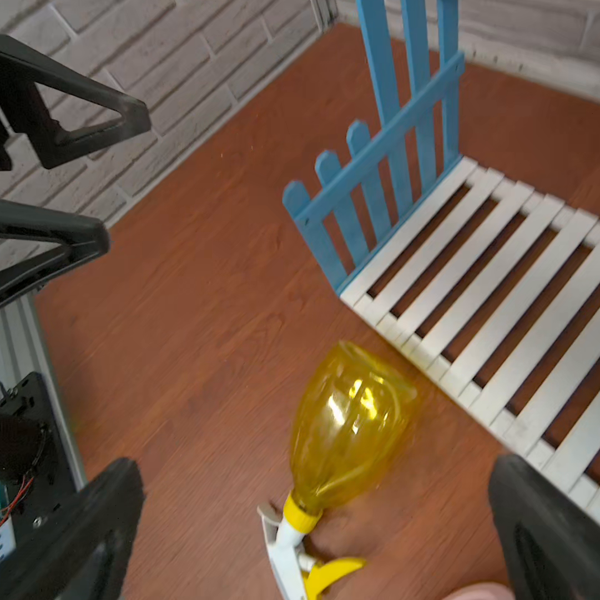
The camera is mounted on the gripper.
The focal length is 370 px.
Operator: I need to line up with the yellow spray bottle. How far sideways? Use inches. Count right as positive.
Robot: +1.1
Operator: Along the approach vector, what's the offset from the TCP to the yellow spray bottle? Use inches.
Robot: 6.0
